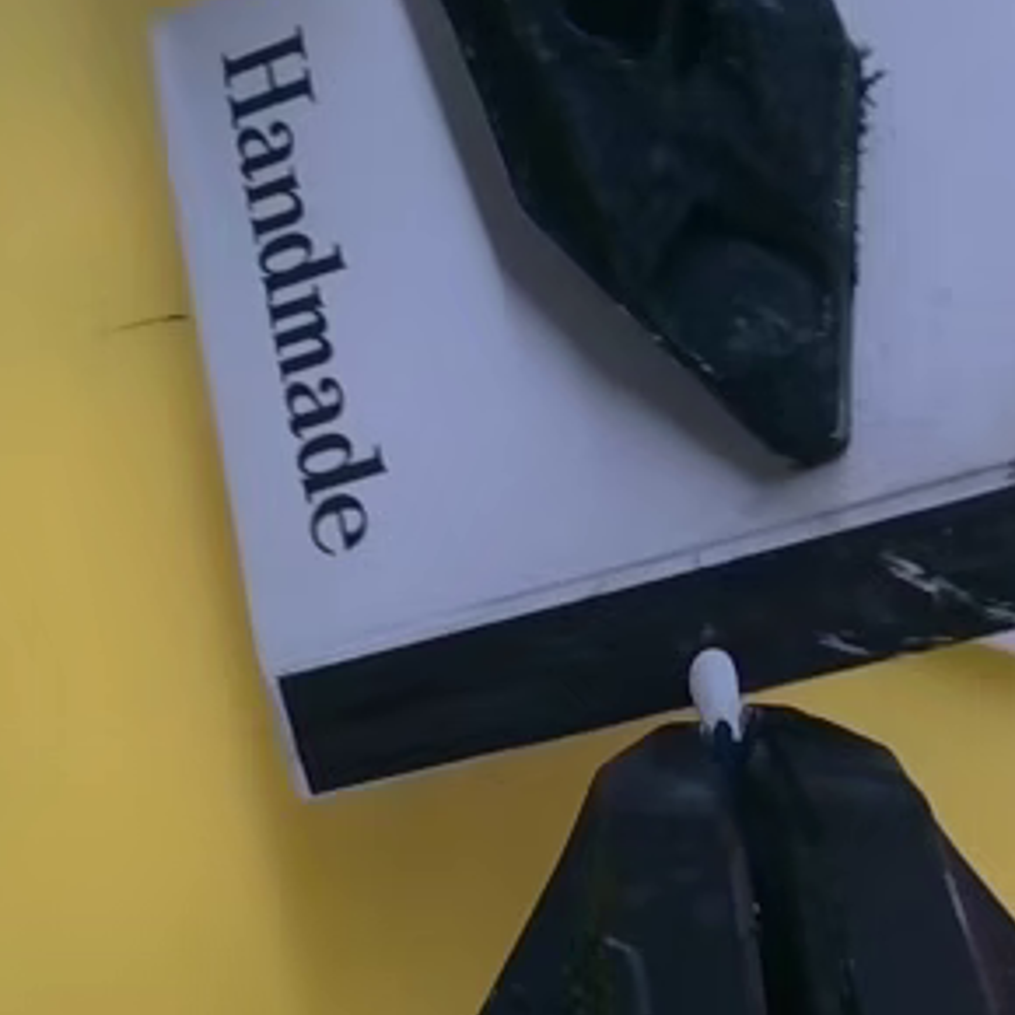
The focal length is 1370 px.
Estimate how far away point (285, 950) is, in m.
0.165
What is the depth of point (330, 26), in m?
0.123
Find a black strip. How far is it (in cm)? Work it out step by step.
Position in the image: (796, 617)
Opposite edges: (775, 550), (809, 678)
Apparent size = sqrt((809 - 775)^2 + (678 - 550)^2) = 132 px
Physical size ≈ 1.1 cm
Depth = focal length * physical size / apparent size = 1370 * 1.1 / 132 = 11.4 cm
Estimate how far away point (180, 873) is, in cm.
16.5
